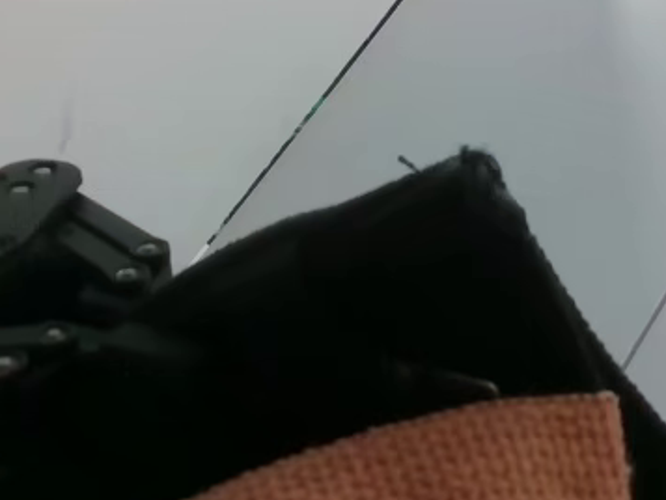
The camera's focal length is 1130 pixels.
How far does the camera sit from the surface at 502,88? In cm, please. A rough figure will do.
93cm
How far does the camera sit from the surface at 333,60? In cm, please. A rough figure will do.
103cm
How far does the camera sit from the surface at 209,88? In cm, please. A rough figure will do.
94cm
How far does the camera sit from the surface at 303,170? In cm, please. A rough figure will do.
98cm
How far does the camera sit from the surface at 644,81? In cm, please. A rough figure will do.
87cm
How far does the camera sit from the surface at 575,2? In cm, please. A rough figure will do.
96cm
